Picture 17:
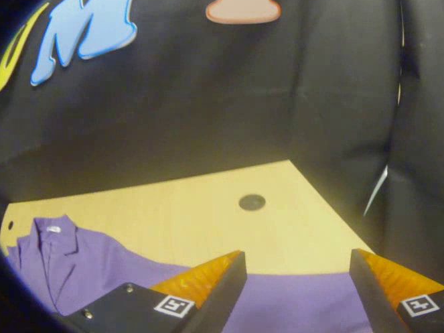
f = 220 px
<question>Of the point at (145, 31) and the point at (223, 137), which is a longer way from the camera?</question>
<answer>point at (223, 137)</answer>
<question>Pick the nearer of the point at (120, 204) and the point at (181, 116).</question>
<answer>point at (120, 204)</answer>
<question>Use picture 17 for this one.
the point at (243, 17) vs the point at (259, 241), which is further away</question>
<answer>point at (243, 17)</answer>
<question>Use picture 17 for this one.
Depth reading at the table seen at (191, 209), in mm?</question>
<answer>383</answer>
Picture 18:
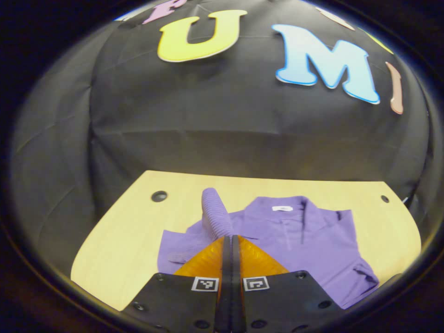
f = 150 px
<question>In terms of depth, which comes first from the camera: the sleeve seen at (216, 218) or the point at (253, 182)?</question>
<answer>sleeve seen at (216, 218)</answer>
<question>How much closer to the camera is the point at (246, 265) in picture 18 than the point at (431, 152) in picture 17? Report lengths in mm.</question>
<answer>220</answer>
